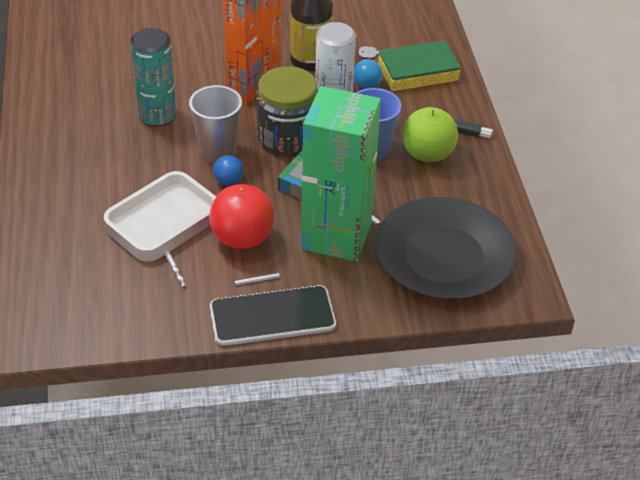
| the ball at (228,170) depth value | 1.56 m |
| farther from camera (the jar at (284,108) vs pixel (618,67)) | Pixel (618,67) |
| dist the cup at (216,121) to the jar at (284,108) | 0.09 m |
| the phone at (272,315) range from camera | 1.42 m |
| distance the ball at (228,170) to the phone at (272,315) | 0.24 m |
